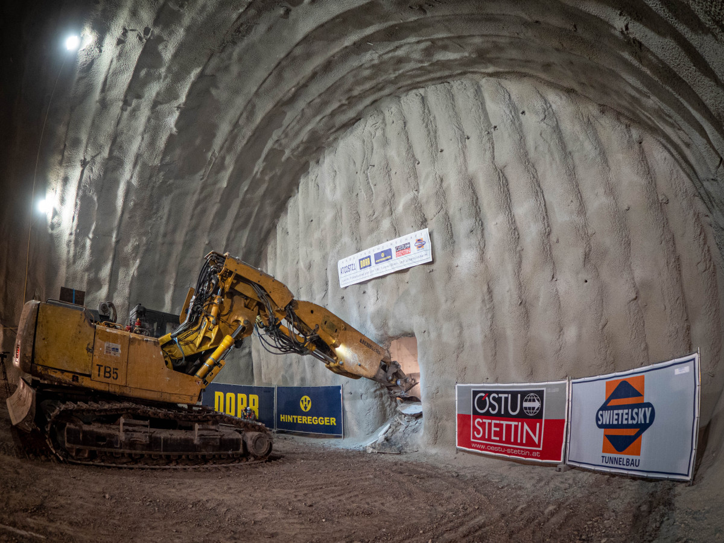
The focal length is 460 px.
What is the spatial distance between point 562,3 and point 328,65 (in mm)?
5291

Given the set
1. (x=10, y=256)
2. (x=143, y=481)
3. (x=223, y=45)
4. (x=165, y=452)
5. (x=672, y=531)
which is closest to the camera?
(x=672, y=531)

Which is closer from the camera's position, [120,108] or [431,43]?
[431,43]

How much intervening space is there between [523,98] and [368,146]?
3668mm

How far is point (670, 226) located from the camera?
584 centimetres

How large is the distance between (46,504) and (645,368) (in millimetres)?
5412

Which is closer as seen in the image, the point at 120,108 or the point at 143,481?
the point at 143,481

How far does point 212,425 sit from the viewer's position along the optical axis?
21.0 ft

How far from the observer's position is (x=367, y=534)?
3543 mm

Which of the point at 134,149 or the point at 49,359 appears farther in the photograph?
the point at 134,149

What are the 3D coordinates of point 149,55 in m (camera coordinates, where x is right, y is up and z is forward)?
(-4.32, 4.40, 9.40)

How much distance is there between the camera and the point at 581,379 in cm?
551

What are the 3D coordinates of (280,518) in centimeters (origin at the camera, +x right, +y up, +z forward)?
(-69, -209, 391)

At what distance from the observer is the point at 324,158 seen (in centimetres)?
1134

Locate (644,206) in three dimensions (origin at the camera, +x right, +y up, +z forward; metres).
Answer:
(3.73, 0.86, 6.09)

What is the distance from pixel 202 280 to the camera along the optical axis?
22.1 feet

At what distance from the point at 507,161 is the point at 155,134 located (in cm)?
762

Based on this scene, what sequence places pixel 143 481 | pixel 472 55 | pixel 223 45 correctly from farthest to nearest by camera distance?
1. pixel 223 45
2. pixel 472 55
3. pixel 143 481

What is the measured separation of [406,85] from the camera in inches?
370

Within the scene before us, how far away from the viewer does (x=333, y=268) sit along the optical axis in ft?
34.5

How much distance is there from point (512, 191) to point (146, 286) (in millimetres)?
8860

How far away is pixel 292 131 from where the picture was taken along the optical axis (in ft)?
35.8

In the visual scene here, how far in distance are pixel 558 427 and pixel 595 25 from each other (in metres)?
4.68
